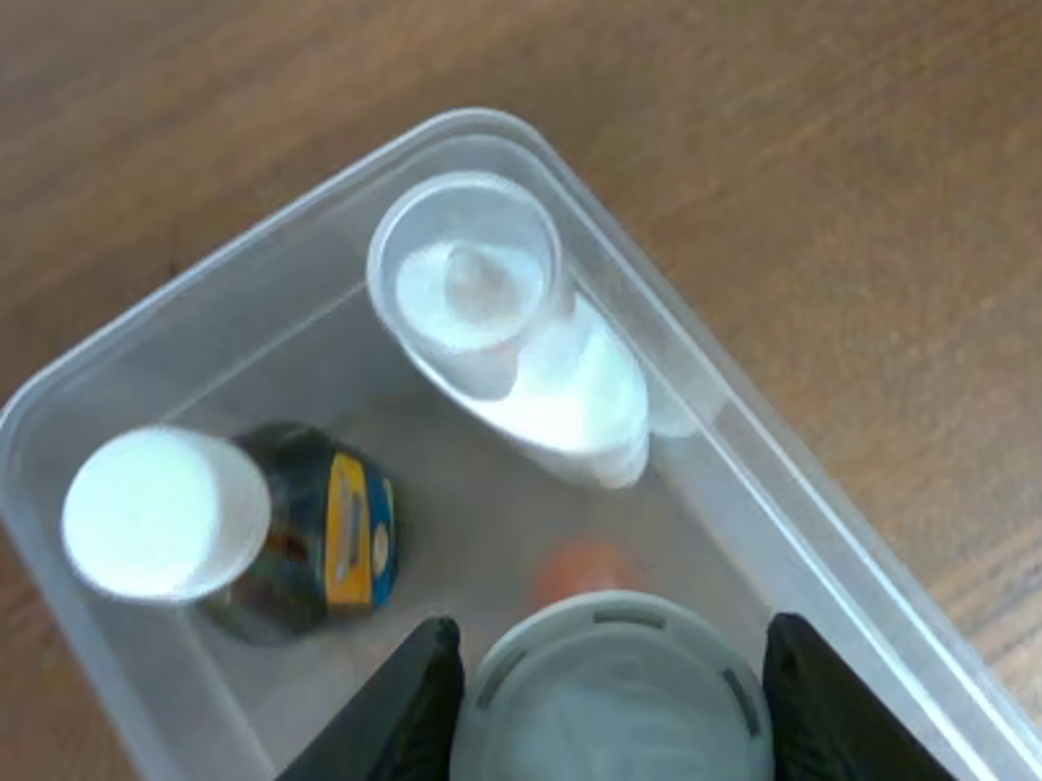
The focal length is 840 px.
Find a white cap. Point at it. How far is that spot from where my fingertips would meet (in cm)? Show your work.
Where the fingertips would meet: pixel (615, 664), depth ≈ 9.5 cm
White cap: pixel (169, 492), depth ≈ 14.9 cm
Forward = object depth - fingertip depth = 14.9 - 9.5 = 5.4 cm
Right of the fingertips ≈ -8.0 cm
Down from the fingertips ≈ -1.1 cm
Distance = √(forward² + right² + down²) = √(5.4² + (-8.0)² + (-1.1)²) = 9.7 cm
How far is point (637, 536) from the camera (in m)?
0.260
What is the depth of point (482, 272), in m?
0.128
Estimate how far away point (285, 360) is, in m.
0.205
